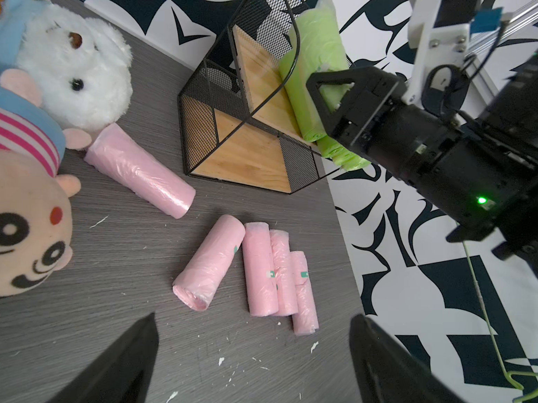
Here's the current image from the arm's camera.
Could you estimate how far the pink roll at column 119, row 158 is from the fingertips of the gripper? I'd put it at 10.3 inches.
